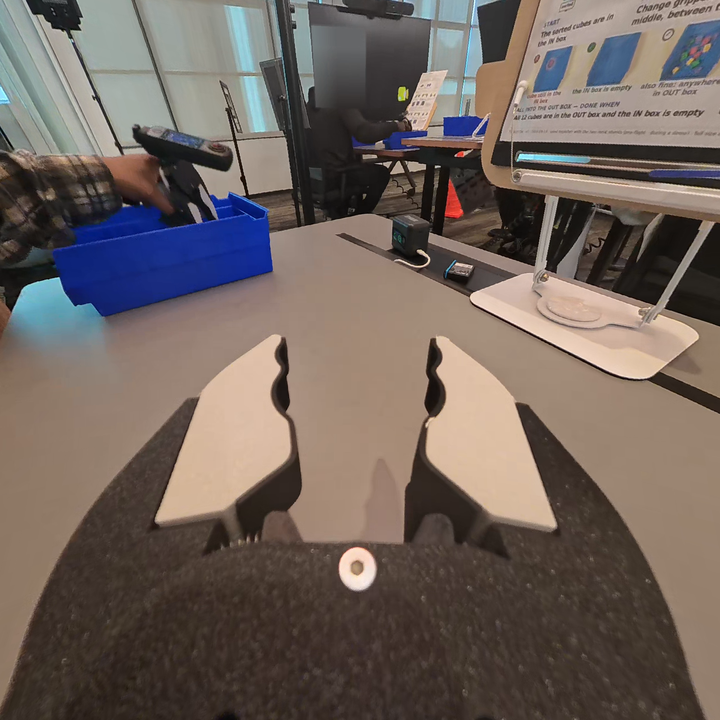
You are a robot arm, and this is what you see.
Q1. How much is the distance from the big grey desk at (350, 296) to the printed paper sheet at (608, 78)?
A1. 34.4 cm

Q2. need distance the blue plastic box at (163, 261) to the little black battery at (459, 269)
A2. 45.7 cm

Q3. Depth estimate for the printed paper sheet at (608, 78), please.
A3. 27.1 cm

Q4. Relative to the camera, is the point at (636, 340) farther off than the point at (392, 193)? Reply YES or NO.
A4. NO

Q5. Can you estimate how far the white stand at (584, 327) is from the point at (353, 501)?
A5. 34.5 cm

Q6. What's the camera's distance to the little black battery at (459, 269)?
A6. 50.6 cm

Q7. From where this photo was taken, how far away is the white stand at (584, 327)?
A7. 36.7 cm

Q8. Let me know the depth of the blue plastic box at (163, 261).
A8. 43.8 cm

